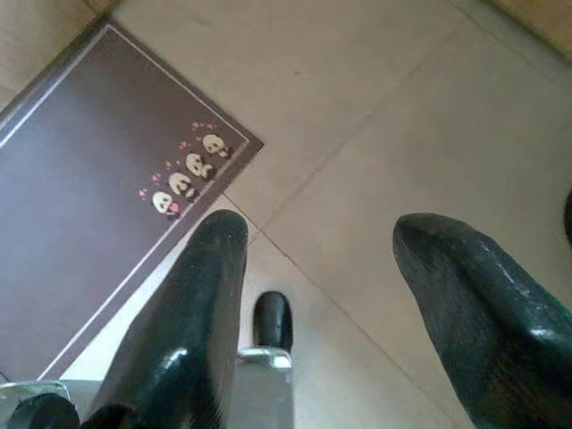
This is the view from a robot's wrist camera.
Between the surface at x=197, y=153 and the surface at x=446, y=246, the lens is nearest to the surface at x=446, y=246.
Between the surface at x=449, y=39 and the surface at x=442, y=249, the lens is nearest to the surface at x=442, y=249.
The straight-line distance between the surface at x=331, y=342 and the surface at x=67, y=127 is 0.670 m.
